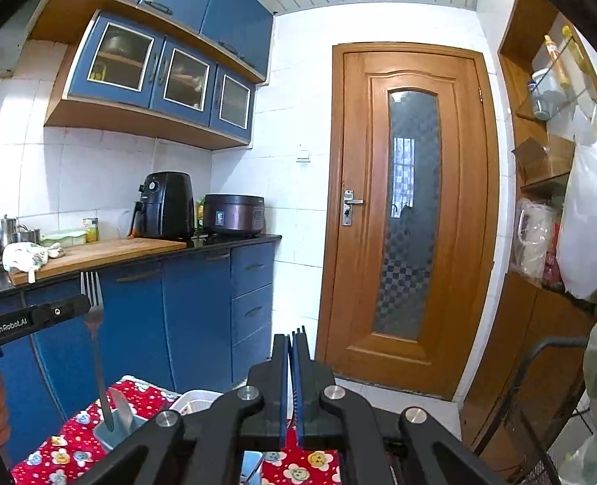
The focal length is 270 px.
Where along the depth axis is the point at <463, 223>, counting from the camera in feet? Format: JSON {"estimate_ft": 3.5}
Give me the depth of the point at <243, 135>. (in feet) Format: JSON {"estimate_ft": 4.6}
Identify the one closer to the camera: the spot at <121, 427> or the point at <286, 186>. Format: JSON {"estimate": "spot at <121, 427>"}
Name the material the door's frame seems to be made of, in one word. Wood
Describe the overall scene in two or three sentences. This is a kitchen with blue cabinets, white tiled walls and a closed brown door with a patterned glass panel. Appliances and a cutting board sit on the dark countertop, and shelves with assorted items stand on the right. In the foreground, dark gripper jaws reach over a table with a red patterned cloth, where a fork and other utensils stand in a light blue container.
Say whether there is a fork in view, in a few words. Yes, there is a fork.
